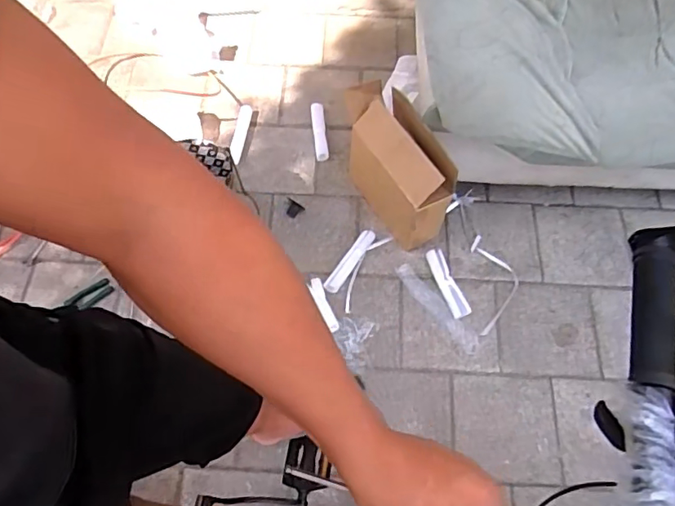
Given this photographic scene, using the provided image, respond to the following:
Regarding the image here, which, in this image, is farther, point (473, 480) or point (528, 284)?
point (528, 284)

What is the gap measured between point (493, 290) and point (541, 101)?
0.505 meters

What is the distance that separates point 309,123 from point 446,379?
86.3 cm

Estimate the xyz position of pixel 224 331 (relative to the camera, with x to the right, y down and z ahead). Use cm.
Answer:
(-6.5, 4.6, 30.4)

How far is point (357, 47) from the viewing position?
1.801 metres

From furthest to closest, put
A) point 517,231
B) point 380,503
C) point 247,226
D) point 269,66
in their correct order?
point 269,66
point 517,231
point 380,503
point 247,226

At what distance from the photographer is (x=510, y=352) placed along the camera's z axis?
1305 mm

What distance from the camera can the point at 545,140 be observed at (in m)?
1.146

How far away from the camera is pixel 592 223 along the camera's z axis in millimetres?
1479

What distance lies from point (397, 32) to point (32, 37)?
1.739 meters

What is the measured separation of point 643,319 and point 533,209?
1.127 meters

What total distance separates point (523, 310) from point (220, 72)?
118.1cm

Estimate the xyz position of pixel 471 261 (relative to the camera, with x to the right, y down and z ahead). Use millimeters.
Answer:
(360, 23, 1413)

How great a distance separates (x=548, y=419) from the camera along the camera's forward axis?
1249 mm

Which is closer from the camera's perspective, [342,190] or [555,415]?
[555,415]

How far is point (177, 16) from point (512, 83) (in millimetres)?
1194

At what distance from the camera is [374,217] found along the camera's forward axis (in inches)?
57.81

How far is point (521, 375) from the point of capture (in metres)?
1.283

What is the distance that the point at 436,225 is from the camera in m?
1.435

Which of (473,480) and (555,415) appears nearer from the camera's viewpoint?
(473,480)

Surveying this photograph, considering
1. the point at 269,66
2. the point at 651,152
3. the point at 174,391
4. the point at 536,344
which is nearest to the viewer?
the point at 174,391

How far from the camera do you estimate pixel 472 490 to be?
354mm

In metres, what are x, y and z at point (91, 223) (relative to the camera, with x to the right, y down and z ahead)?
(-0.112, -0.014, 0.239)
